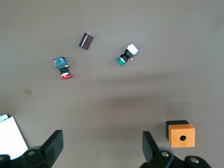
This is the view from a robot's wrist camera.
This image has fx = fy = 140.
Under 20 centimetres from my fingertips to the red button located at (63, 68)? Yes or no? No.
